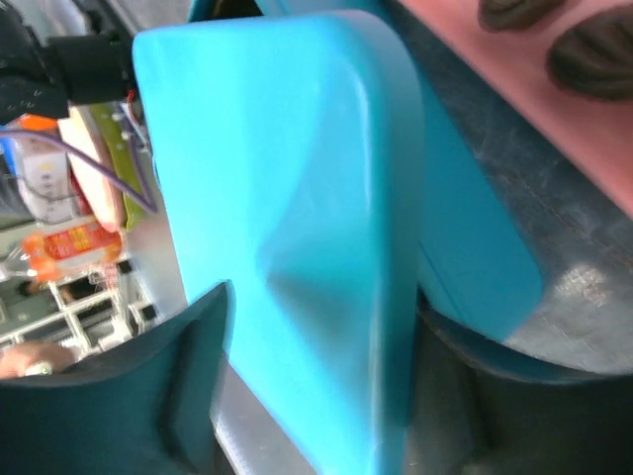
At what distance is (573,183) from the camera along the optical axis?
0.13 meters

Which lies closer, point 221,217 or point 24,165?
point 221,217

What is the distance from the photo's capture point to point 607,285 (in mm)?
133

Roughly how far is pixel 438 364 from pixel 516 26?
103 mm

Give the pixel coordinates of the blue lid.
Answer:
(296,247)

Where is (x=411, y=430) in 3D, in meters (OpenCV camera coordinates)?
(0.028, 0.056, 0.111)

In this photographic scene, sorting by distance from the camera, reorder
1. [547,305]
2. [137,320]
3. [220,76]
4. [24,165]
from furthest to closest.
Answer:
[137,320], [24,165], [547,305], [220,76]

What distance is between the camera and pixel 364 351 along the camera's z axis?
108mm

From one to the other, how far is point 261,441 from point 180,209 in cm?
40.9

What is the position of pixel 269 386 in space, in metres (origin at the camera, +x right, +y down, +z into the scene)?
(-0.021, 0.069, 0.178)

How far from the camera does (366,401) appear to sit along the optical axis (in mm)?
114

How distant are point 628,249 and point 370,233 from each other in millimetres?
96

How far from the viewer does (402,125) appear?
0.08 m

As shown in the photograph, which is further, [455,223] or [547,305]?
[547,305]

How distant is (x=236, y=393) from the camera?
523 mm

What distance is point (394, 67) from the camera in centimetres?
8.2

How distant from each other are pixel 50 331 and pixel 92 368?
13.908 ft

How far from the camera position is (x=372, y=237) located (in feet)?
0.30
